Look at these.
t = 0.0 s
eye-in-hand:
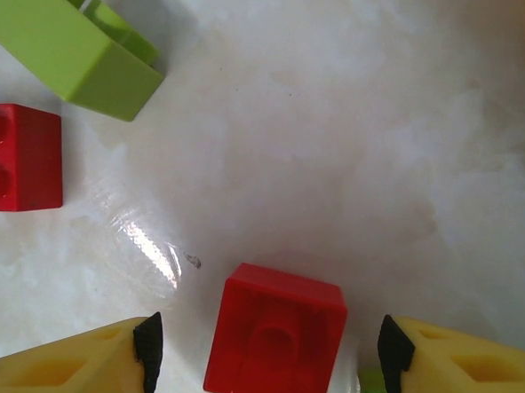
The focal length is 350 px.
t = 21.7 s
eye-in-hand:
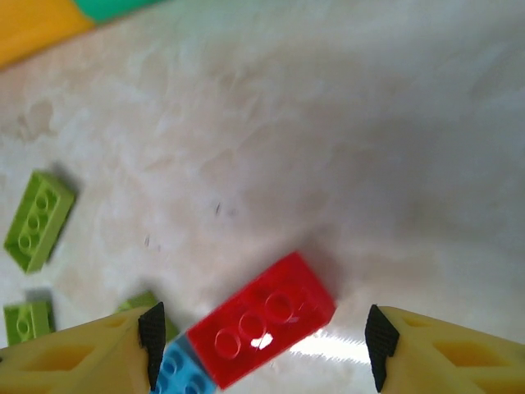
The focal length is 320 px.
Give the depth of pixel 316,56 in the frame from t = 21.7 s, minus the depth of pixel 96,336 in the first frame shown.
7.1 cm

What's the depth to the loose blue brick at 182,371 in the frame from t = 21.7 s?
around 15.9 cm

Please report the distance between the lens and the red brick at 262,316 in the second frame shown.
around 14.0 cm

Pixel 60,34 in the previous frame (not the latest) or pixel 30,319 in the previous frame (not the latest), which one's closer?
pixel 60,34 in the previous frame (not the latest)

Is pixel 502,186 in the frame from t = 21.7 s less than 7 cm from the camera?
no

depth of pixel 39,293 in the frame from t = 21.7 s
around 23.0 cm

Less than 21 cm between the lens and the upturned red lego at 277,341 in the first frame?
yes

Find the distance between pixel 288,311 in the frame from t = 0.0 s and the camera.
around 9.0 cm

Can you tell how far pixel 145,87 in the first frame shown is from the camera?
around 10.9 cm

